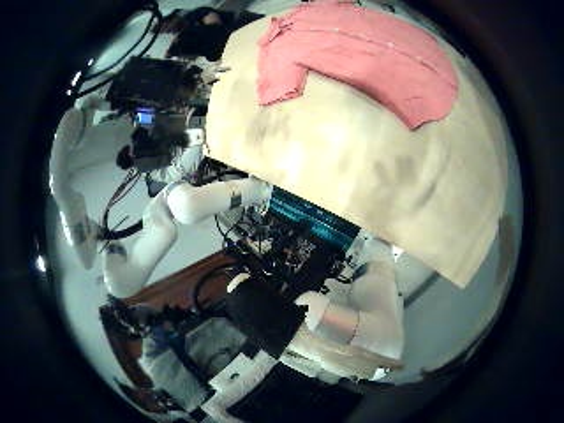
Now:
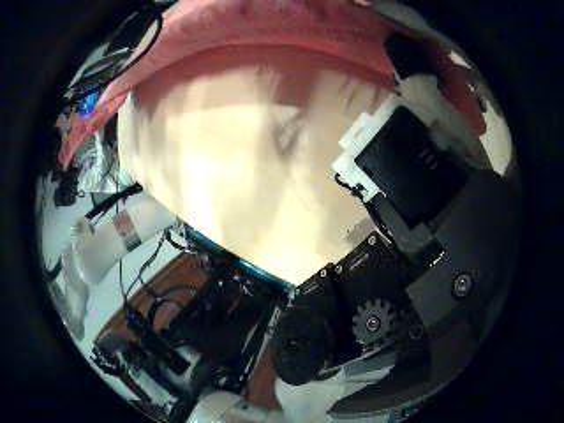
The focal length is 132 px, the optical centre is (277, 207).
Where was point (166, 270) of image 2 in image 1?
[206, 260]
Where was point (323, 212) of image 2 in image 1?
[377, 174]
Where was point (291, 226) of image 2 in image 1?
[363, 182]
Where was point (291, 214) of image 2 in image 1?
[363, 176]
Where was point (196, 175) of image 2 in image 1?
[312, 158]
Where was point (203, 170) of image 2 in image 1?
[318, 156]
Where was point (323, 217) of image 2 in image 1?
[377, 177]
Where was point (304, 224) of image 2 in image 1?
[369, 181]
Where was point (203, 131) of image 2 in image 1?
[322, 137]
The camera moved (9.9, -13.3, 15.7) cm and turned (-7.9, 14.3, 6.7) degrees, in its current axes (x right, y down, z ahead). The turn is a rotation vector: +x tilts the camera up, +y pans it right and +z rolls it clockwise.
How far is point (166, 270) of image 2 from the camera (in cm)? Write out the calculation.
In image 1: (206, 260)
Lens distortion: too large to triangulate
Estimated depth ≈ 111.8 cm
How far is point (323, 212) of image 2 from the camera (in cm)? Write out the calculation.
In image 1: (377, 174)
Lens distortion: too large to triangulate
Estimated depth ≈ 11.6 cm
